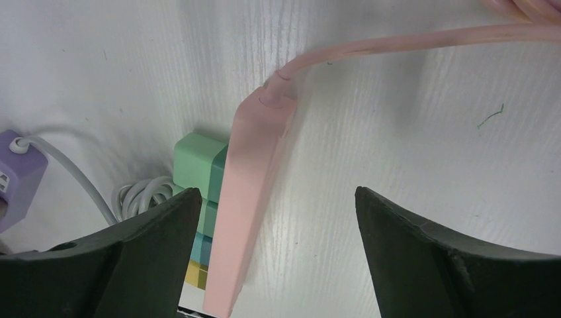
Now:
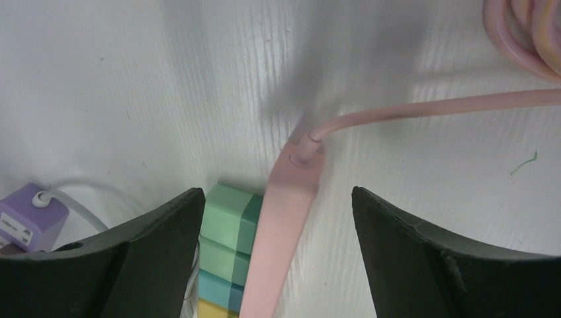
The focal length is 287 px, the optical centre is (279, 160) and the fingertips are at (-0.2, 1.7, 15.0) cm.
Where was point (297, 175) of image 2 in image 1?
[263, 114]
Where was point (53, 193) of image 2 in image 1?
[31, 139]
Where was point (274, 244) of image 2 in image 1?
[242, 192]
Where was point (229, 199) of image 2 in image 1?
[202, 146]
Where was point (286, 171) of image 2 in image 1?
[253, 110]
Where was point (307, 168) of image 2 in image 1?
[277, 108]
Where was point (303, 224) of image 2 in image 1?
[273, 173]
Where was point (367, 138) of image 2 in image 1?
[339, 77]
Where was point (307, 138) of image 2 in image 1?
[276, 75]
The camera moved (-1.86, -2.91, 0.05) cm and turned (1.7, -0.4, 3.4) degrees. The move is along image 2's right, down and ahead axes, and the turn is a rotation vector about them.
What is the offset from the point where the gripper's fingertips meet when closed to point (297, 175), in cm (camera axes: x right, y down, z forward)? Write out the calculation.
Match in image 1: (263, 114)
Lens distortion: small
With the camera's turn undone = (263, 114) rotated by (-1.7, 0.4, -3.4) degrees = (263, 124)
Shift in y = 124 - 175 = -51 px
Pixels from centre = 124 - 160 = -36 px
Depth = (focal length × move down - pixels from centre × move ahead) / shift = (287 × (-2.91) - (-36) × 0.05) / (-51) = (-835.17 - (-1.8)) / (-51) = -833.37 / (-51) = 16.3 cm
Right of the camera = (x - centre x) × depth / focal length = (297 - 279) × 16.3 / 287 = 1.0 cm
Down from the camera = (y - centre y) × depth / focal length = (175 - 160) × 16.3 / 287 = 0.9 cm
Offset = (right, down, depth) - fingertips = (1.0, 0.9, 16.3) - (-0.2, 1.7, 15.0) = (1.2, -0.8, 1.3) cm
Would closing now pinch that exact spot? maybe
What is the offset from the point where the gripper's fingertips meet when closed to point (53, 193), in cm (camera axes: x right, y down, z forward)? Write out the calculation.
Match in image 1: (31, 139)
Lens distortion: small
With the camera's turn undone = (31, 139) rotated by (-1.7, 0.4, -3.4) degrees = (34, 162)
Shift in y = 162 - 193 = -31 px
Pixels from centre = 162 - 160 = 2 px
Depth = (focal length × move down - pixels from centre × move ahead) / shift = (287 × (-2.91) - 2 × 0.05) / (-31) = (-835.17 - 0.1) / (-31) = -835.27 / (-31) = 26.9 cm
Right of the camera ≈ -21.4 cm
Down from the camera ≈ 3.2 cm
Offset = (right, down, depth) - fingertips = (-21.4, 3.2, 26.9) - (-0.2, 1.7, 15.0) = (-21.2, 1.5, 11.9) cm
Would closing now pinch that exact spot? no
